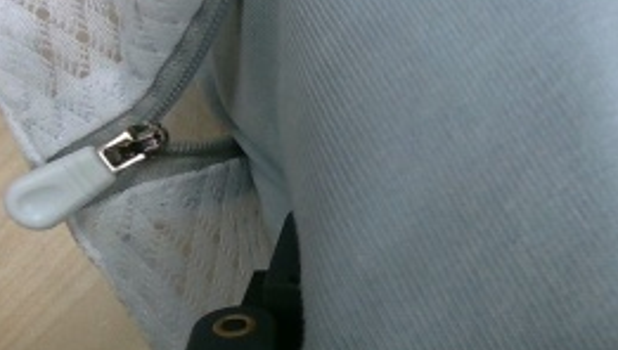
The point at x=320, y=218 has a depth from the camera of 65 mm.
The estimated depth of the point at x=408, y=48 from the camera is 61 mm.
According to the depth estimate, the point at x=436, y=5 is 61 mm from the camera.
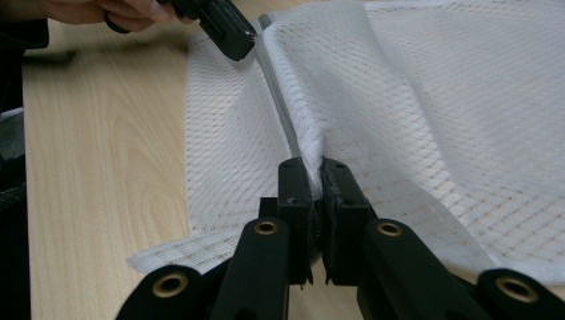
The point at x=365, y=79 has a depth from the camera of 208 mm.
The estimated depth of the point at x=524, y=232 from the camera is 136 mm.
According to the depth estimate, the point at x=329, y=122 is 138 mm from the camera.
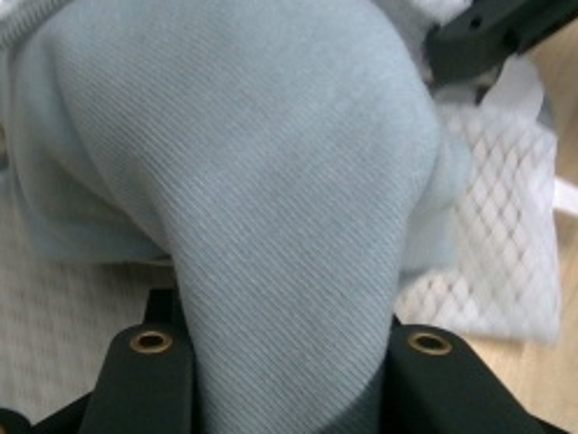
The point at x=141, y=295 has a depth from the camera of 134 mm.
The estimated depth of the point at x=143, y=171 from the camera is 76 mm.
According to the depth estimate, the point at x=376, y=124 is 79 mm from the camera.
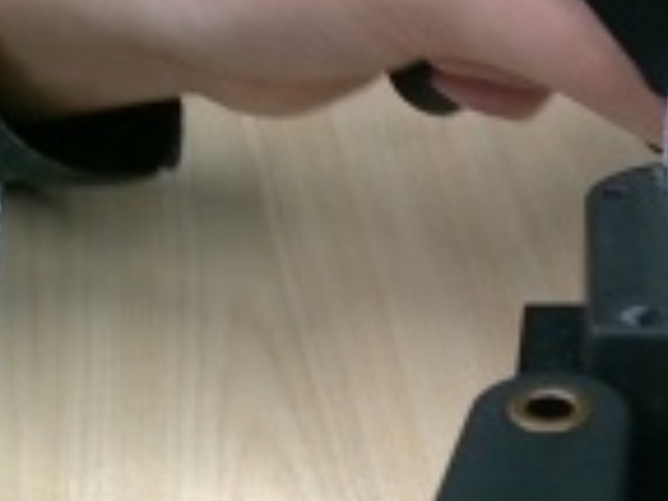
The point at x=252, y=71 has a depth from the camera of 216 mm.
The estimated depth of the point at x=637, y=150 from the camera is 272 mm.
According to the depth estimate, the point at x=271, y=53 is 208 mm from the camera.
